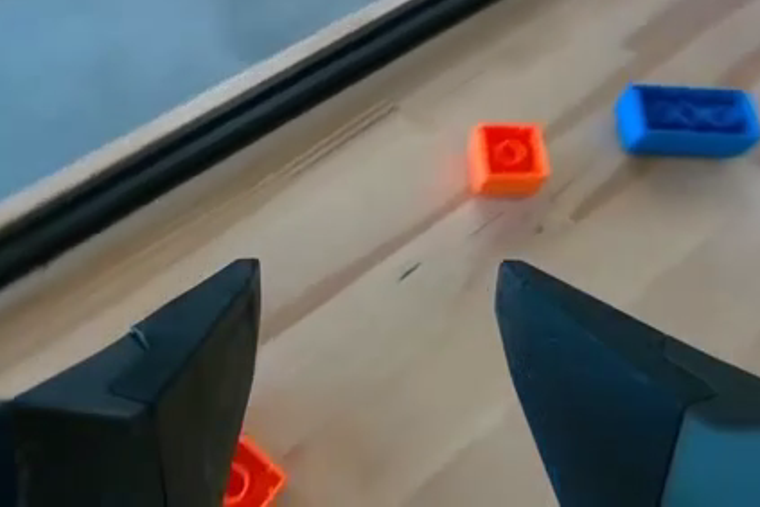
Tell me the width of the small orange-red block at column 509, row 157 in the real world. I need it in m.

0.040 meters.

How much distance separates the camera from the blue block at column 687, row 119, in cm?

30.6 centimeters.

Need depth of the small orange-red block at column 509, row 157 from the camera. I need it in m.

0.295 meters.

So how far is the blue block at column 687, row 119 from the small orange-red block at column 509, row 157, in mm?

101 millimeters.

